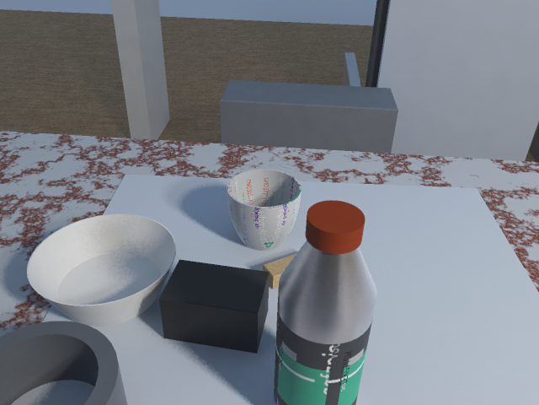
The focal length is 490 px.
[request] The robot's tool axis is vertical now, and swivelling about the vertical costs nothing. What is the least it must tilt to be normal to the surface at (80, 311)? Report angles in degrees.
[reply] 67
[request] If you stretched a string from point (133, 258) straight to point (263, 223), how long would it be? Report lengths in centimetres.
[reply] 12.6
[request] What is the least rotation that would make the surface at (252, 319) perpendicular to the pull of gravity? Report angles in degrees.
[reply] 90
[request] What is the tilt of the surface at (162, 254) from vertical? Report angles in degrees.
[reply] 24
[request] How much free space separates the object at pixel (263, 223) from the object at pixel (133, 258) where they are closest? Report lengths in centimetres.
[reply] 6.1
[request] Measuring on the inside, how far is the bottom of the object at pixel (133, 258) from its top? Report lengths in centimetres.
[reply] 3.4
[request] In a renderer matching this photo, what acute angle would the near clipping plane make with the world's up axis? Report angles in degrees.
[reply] 33
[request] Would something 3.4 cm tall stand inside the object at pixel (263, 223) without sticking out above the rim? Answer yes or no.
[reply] Yes
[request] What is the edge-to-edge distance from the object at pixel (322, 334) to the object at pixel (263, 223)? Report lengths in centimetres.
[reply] 13.2
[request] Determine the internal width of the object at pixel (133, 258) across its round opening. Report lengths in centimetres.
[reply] 11.7
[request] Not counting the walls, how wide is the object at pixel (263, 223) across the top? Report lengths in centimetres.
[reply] 6.8
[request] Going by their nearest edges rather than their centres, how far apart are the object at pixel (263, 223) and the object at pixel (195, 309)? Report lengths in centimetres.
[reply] 6.5
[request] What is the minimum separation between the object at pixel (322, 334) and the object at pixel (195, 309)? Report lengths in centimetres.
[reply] 3.1
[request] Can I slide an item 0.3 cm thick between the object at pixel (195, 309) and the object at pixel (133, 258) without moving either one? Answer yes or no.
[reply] Yes
